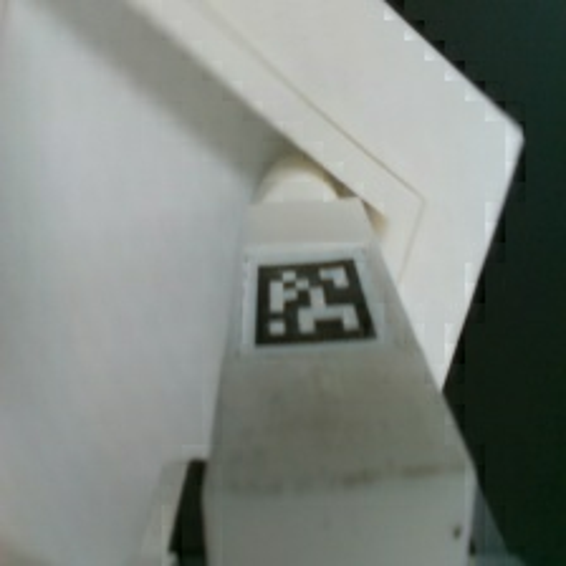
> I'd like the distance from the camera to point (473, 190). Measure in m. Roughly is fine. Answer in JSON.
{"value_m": 0.11}
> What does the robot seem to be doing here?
The gripper seems to be reaching into or touching the inner corner of a white object.
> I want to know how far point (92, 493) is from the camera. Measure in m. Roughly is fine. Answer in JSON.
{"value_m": 0.15}
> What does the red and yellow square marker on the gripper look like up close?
It's black and white, not red and yellow.
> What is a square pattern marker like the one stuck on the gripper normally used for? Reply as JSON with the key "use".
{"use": "letting a camera identify and track the position of the part it is stuck to"}
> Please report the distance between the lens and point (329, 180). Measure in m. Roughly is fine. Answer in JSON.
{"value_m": 0.12}
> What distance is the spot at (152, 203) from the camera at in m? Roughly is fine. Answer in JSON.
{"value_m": 0.13}
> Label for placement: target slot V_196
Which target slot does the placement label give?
V_196
